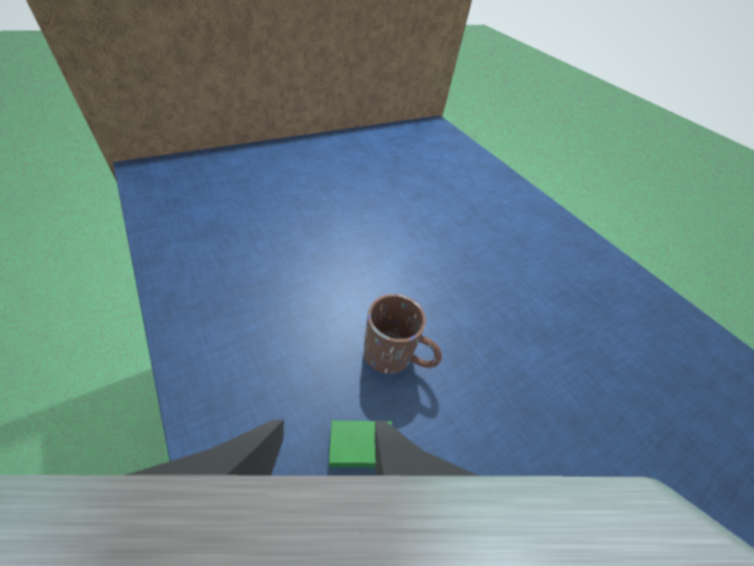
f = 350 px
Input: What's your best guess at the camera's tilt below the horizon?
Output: around 48°
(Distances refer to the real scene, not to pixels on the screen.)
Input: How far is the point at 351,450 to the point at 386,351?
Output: around 119 millimetres
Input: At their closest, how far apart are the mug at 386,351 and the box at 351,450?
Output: around 70 millimetres
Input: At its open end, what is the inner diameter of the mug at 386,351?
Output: around 67 millimetres
